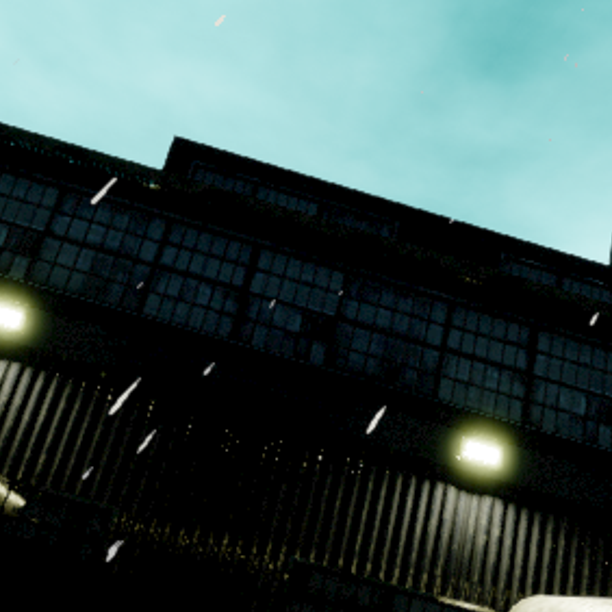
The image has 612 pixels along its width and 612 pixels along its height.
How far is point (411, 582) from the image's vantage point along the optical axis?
7841mm

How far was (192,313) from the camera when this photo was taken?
8.73 m

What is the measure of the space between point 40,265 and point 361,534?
5127 millimetres

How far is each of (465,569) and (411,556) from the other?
2.17 ft

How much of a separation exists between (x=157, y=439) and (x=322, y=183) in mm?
6805

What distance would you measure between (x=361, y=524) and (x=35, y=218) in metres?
5.58

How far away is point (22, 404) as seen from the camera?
25.6 feet

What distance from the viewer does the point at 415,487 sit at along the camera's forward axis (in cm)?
827

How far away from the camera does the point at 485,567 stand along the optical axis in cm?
806

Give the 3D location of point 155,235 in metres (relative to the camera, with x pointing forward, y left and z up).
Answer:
(9.04, 1.99, 0.89)

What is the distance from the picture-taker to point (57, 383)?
7952mm

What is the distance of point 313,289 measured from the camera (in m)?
9.16

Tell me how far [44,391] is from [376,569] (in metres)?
4.36

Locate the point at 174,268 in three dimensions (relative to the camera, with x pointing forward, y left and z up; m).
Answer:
(8.92, 1.72, 0.46)

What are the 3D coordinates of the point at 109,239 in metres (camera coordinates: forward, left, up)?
(8.90, 2.55, 0.82)

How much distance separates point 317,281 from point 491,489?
3.40 m

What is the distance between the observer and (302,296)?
910cm

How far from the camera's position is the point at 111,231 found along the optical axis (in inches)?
353
